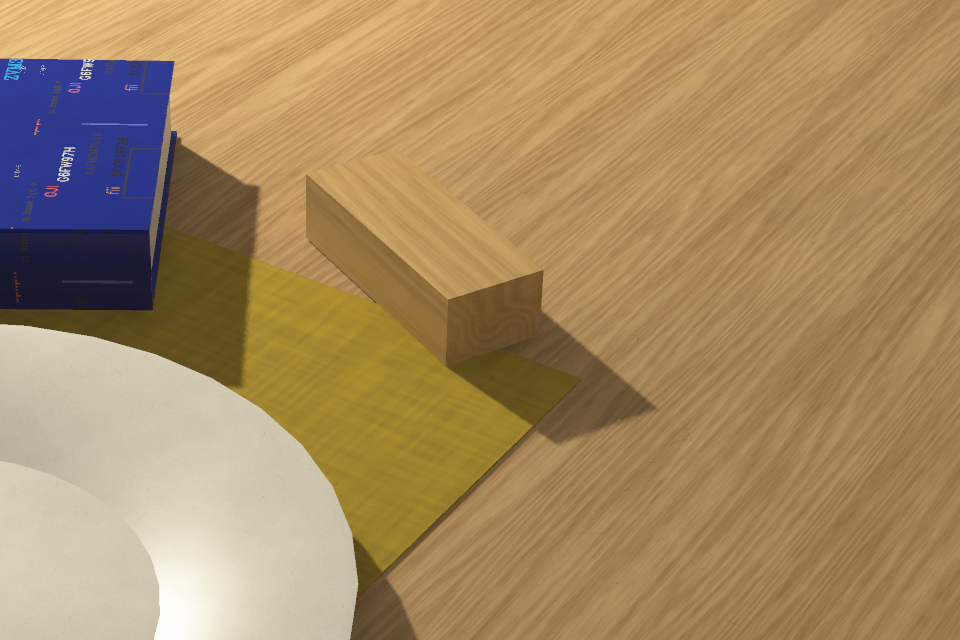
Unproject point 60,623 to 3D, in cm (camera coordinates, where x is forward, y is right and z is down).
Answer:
(60.1, -10.9, 7.9)

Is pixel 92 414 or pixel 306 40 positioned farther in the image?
pixel 306 40

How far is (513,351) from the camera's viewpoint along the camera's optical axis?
2.375ft

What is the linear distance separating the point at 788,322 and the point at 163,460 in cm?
21.4

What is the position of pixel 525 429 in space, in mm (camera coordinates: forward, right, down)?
(688, 14, 33)

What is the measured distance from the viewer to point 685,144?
842 mm

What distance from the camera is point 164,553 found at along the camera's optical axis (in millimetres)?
624

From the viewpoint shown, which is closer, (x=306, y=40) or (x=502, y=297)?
(x=502, y=297)

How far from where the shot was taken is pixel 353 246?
2.448 feet

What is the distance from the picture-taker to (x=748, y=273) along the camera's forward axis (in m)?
0.768

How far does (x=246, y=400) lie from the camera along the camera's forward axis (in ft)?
2.192

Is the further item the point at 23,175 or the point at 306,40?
the point at 306,40

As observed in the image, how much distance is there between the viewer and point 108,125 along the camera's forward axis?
0.774 meters

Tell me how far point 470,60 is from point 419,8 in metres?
0.049

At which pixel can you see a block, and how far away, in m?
(424,256), 0.721 m

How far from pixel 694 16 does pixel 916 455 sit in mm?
299

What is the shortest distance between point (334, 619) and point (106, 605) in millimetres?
64

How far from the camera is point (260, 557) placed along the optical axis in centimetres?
61.5
